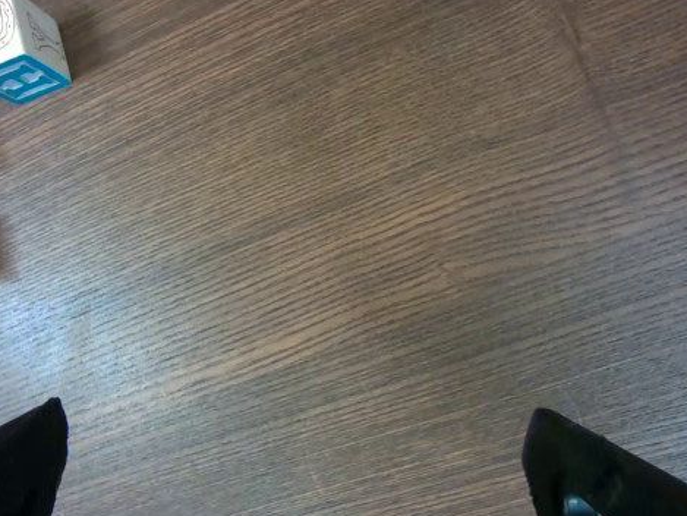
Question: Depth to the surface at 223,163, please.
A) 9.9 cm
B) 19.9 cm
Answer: B

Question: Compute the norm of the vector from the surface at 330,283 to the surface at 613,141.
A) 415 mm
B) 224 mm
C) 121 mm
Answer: C

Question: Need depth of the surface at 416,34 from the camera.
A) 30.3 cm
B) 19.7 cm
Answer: B

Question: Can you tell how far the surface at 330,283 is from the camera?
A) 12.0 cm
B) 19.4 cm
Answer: B

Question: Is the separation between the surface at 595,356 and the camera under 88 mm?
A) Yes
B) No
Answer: B

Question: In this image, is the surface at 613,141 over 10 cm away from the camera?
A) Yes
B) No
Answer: A

